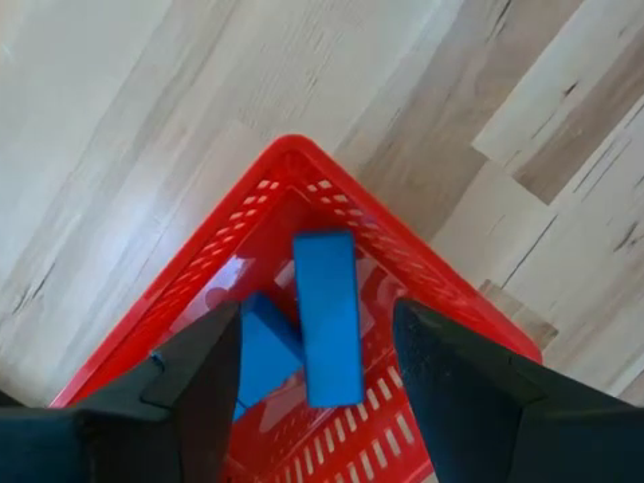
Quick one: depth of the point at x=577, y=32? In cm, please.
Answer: 17.9 cm.
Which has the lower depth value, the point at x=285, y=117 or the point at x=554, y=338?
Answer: The point at x=285, y=117.
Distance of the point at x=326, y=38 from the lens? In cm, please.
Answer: 17.1 cm.
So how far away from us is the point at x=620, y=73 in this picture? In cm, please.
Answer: 18.4 cm.
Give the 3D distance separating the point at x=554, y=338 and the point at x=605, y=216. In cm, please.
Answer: 5.8 cm.
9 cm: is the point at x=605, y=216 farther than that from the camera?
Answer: Yes.
